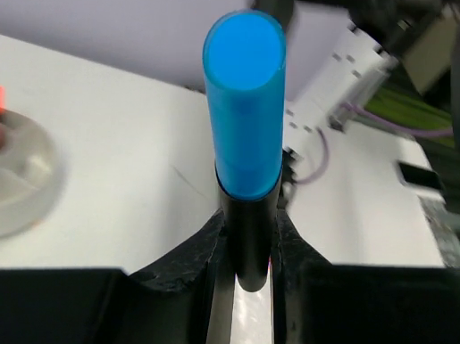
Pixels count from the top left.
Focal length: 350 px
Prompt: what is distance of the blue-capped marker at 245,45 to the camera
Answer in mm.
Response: Around 65 millimetres.

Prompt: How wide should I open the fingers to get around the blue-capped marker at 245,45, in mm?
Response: I'd estimate 16 millimetres.

